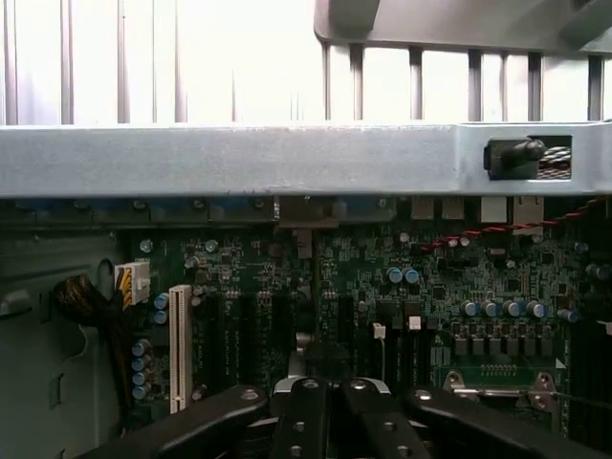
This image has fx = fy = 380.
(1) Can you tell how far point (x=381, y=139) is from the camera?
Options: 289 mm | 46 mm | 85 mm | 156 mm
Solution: 85 mm
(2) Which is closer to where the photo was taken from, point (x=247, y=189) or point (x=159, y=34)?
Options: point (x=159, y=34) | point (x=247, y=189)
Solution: point (x=247, y=189)
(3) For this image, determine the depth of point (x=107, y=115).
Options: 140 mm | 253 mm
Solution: 253 mm
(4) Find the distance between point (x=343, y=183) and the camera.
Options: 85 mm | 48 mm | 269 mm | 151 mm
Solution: 85 mm
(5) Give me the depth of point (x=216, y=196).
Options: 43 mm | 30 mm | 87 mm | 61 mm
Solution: 87 mm
